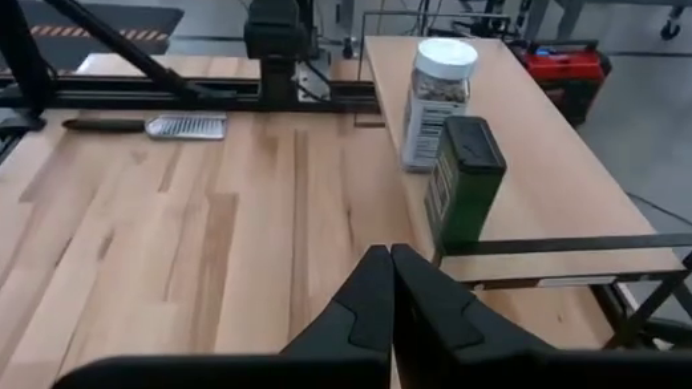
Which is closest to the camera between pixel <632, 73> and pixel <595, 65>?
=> Pixel <595, 65>
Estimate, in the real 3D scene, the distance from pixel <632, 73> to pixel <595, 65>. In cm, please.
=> 110 centimeters
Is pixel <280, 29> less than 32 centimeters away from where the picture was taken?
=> No
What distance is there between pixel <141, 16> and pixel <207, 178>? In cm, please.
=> 272 centimeters
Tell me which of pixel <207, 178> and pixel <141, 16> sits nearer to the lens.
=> Pixel <207, 178>
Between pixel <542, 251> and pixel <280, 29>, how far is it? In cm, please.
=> 45 centimeters
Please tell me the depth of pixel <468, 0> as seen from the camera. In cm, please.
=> 287 centimeters
